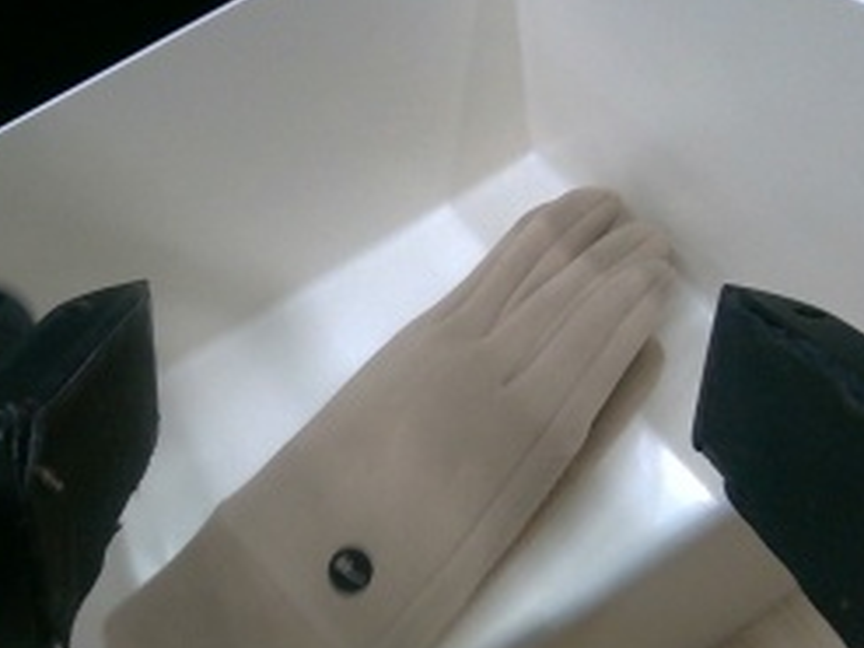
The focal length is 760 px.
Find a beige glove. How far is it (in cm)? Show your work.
Pixel: (288, 621)
Opposite edges: (329, 403), (492, 567)
Span in the image = √((492 - 329)² + (567 - 403)²) = 231 px
True span ≈ 7.9 cm
Distance = focal length × true span / span in the image = 760 × 7.9 / 231 = 26.0 cm
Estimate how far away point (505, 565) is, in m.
0.25
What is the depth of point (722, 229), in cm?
26.0
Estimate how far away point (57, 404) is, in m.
0.07
